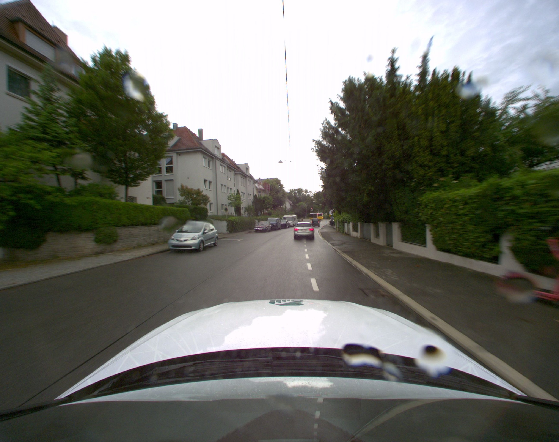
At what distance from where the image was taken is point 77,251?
359 inches

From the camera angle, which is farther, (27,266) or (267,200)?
(267,200)

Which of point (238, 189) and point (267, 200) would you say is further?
point (267, 200)

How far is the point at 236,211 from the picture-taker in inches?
1245

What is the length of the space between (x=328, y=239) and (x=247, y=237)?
772 centimetres

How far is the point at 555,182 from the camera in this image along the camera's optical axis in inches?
138

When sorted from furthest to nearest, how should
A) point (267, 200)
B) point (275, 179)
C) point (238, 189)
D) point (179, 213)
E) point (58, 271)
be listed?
point (275, 179) > point (267, 200) > point (238, 189) > point (179, 213) > point (58, 271)

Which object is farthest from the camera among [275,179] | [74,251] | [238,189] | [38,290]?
[275,179]

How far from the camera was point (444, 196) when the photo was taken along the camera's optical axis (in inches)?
241

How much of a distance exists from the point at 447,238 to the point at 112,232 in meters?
13.3

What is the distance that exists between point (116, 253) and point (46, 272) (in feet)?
11.0

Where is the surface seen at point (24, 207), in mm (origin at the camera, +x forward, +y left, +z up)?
(8397, 10387, 483)

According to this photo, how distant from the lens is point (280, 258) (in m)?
8.79

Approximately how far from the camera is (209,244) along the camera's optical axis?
1209cm

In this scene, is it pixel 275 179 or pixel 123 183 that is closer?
pixel 123 183

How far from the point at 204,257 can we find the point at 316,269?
501cm

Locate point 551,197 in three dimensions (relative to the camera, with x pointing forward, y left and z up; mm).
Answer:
(3513, -4510, 367)

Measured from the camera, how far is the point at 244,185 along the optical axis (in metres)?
40.9

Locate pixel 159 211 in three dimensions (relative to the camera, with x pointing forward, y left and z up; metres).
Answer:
(13.31, 7.86, 0.54)

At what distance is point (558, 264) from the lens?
10.0ft

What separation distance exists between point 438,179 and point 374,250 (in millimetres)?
3791

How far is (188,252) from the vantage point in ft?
34.5

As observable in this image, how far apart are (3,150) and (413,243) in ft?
51.8
